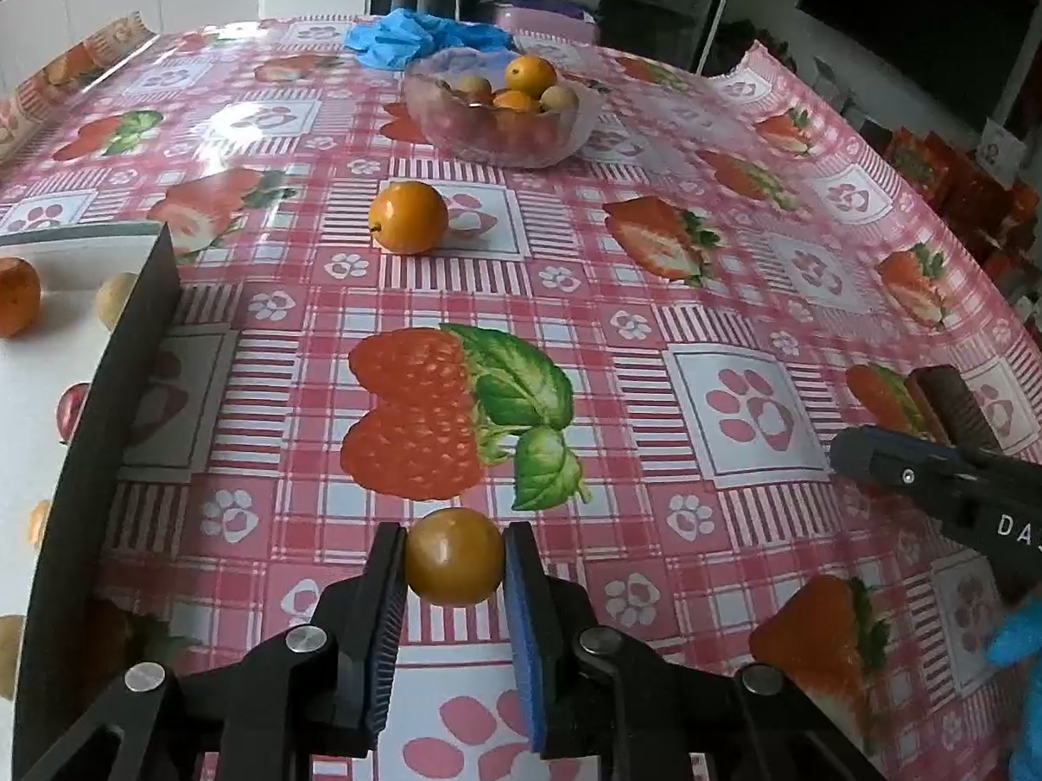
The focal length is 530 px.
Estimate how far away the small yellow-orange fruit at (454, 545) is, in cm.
11.7
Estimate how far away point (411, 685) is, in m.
0.132
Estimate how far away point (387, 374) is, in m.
0.195
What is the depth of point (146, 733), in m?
0.052
